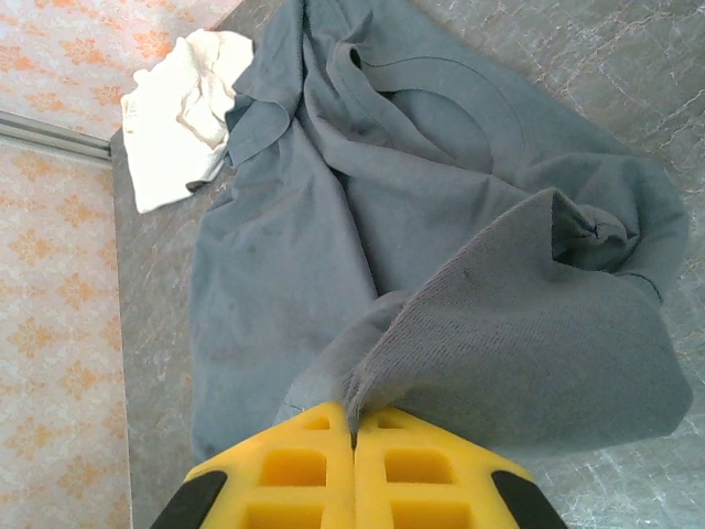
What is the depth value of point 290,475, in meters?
0.073 m
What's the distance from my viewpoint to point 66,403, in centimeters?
65.2 cm
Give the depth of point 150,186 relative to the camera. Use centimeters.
57.2 cm
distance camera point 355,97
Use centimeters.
36.7 cm
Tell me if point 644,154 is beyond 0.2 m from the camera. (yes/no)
yes
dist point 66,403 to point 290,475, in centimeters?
74.5 cm
